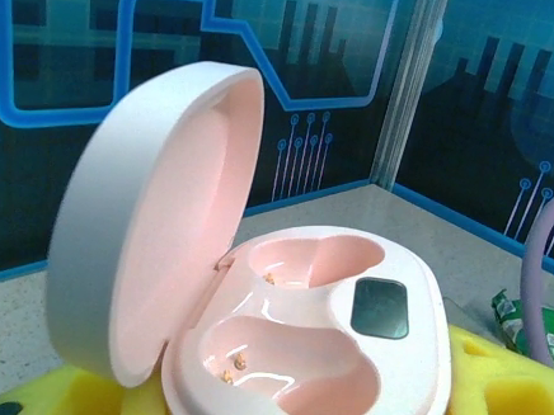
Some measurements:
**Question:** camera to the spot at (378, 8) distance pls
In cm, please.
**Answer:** 77.0 cm

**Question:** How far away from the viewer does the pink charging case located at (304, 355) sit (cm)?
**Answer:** 7.2 cm

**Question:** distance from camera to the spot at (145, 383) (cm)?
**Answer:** 6.9 cm

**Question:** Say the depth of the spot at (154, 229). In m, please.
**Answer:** 0.077 m

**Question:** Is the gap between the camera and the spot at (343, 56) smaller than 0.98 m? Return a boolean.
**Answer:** true

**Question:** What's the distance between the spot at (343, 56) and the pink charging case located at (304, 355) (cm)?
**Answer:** 74.9 cm

